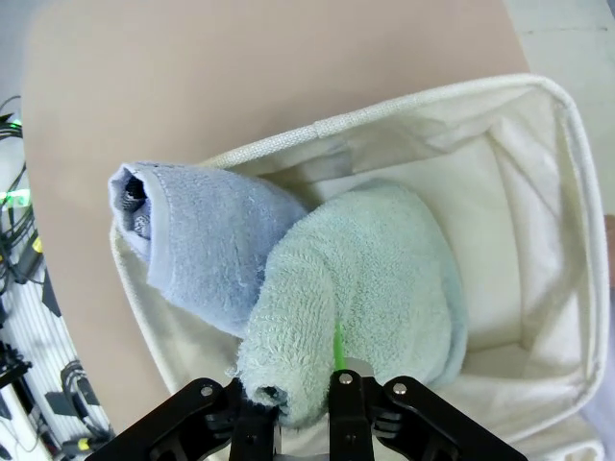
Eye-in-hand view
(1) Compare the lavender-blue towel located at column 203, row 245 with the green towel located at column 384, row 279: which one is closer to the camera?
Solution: The lavender-blue towel is nearer the lens.
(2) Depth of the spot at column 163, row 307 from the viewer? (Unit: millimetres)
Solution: About 207 millimetres from the camera.
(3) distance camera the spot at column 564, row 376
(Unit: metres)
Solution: Roughly 0.187 metres from the viewpoint.
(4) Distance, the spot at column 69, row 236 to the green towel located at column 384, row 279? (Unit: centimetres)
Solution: Roughly 39.0 centimetres.
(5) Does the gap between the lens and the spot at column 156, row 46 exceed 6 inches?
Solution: Yes
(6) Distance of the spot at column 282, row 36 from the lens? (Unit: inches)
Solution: Approximately 11.0 inches.
